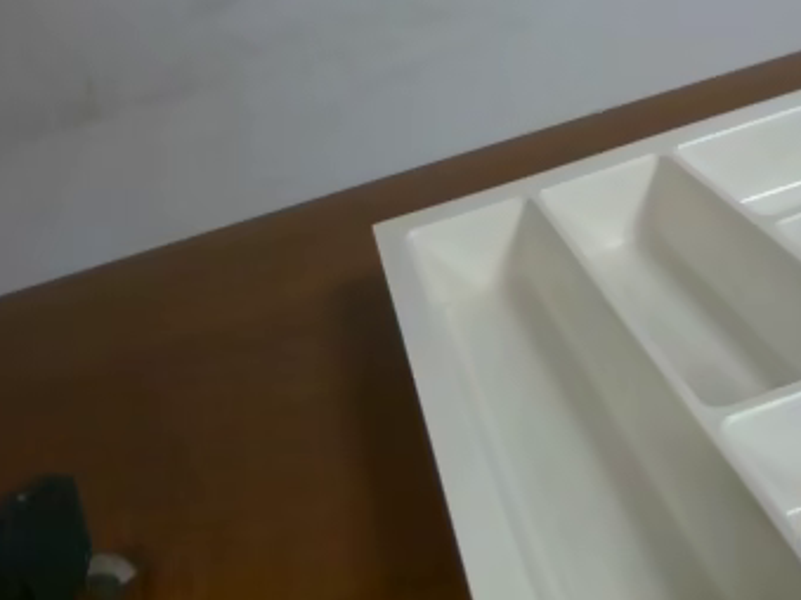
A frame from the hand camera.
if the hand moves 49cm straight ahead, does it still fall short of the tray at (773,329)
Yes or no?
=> no
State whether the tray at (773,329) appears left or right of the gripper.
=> Pretty sure it's right.
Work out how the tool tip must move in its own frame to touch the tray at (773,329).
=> You'd move 14.6cm to the right, 11.9cm down and 22.5cm forward.
